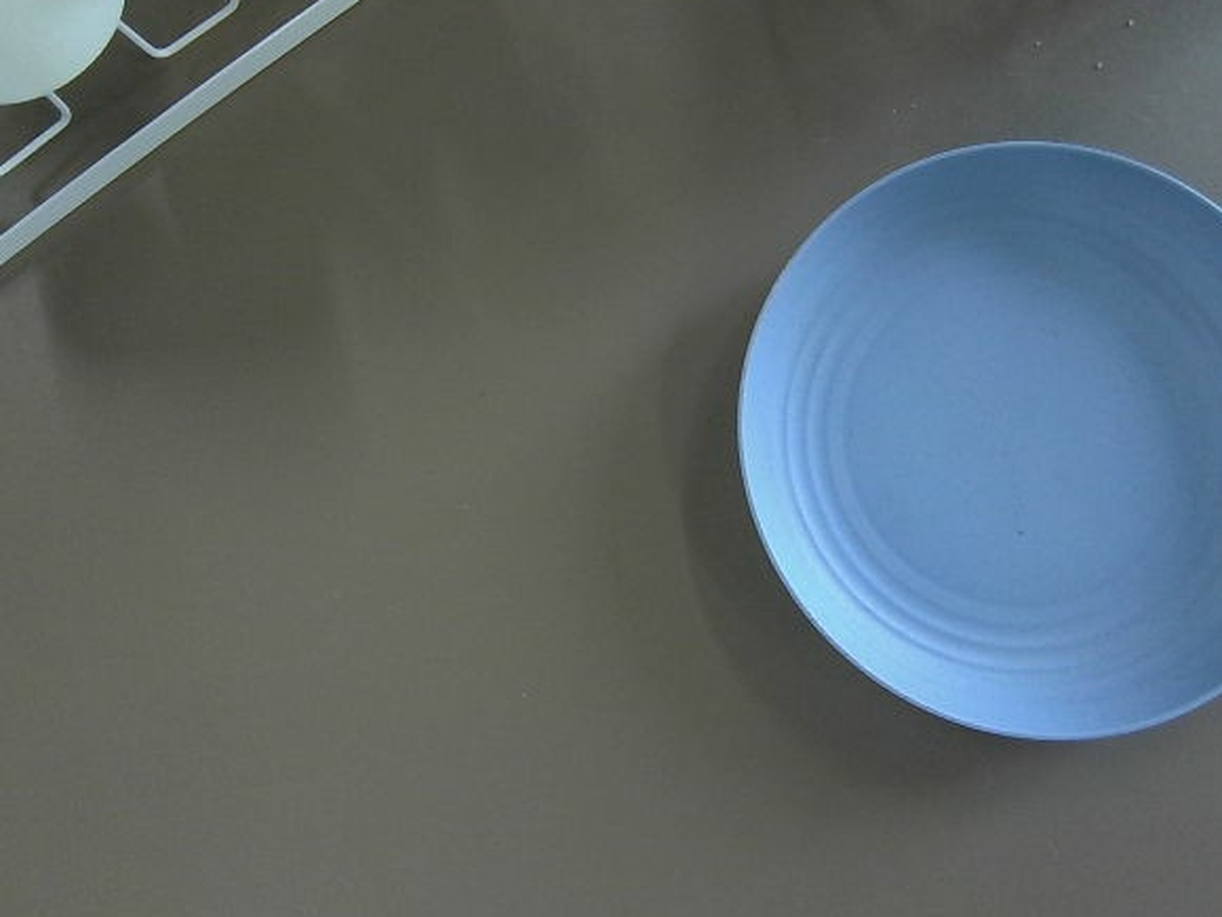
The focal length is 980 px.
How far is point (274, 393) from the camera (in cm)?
40.5
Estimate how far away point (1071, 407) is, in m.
0.392
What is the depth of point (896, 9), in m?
0.419
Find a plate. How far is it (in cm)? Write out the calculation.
Location: (1016, 445)
Edge pixels: (1009, 142), (1009, 734)
Span in the image = 734 - 142 = 592 px
Actual span ≈ 22.4 cm
Depth = focal length * actual span / span in the image = 980 * 22.4 / 592 = 37.1 cm
